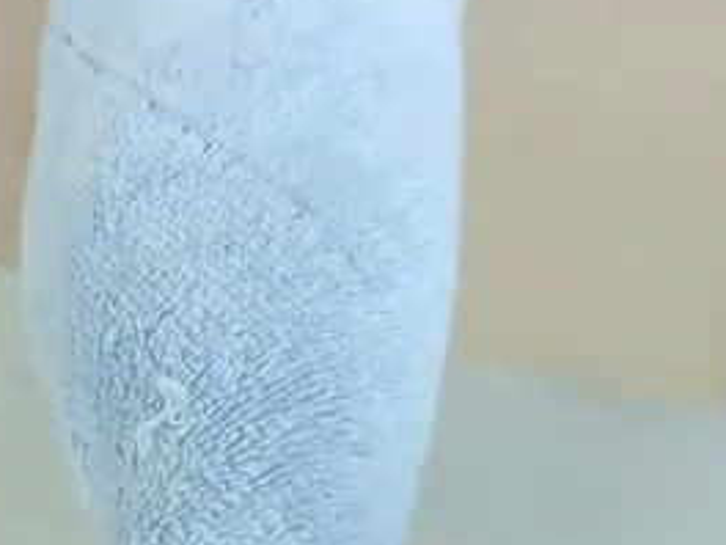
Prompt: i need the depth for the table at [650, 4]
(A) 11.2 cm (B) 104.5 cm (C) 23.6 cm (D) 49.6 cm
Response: D

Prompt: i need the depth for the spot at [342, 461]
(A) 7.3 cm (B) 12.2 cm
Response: B

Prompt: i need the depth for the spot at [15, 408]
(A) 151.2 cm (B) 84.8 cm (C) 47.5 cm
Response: A

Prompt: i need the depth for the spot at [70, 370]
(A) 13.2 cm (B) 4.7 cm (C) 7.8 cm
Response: A

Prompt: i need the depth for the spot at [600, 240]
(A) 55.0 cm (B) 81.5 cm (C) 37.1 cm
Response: A

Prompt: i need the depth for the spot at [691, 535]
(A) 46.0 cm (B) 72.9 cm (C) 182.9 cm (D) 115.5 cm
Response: C

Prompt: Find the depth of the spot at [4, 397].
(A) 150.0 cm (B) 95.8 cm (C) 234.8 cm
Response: A

